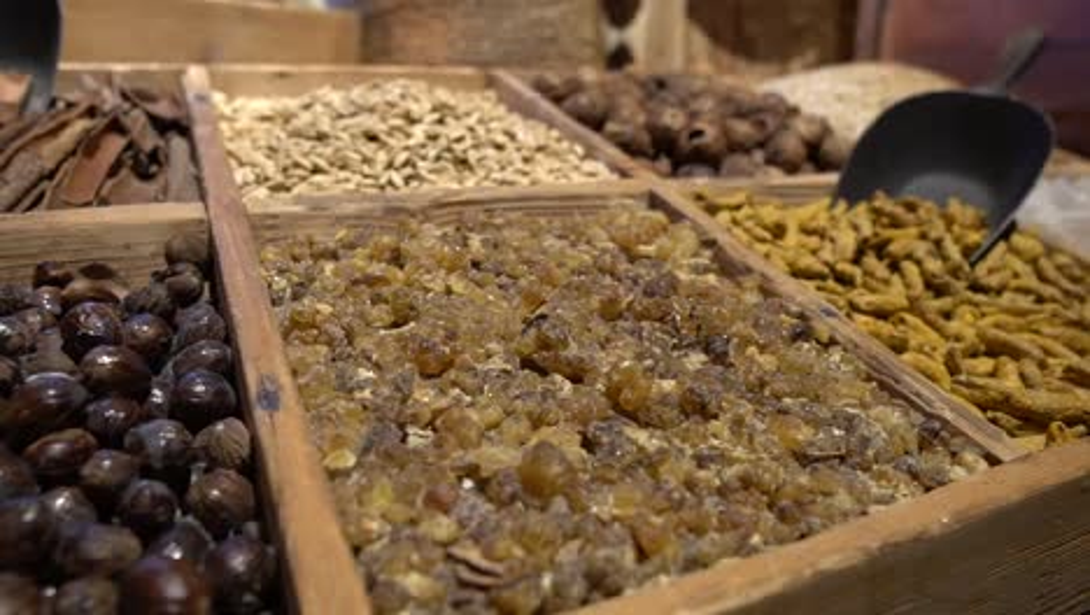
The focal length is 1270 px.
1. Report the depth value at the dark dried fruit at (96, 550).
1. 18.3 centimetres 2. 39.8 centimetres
2
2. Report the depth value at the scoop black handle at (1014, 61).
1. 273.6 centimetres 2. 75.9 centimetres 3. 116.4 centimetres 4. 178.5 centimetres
2
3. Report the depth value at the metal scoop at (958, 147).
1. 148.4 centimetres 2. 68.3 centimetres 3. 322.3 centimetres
2
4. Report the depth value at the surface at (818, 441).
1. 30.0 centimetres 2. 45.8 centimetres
2
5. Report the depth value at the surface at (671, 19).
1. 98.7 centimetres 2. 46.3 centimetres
1
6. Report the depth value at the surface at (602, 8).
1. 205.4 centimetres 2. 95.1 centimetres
2
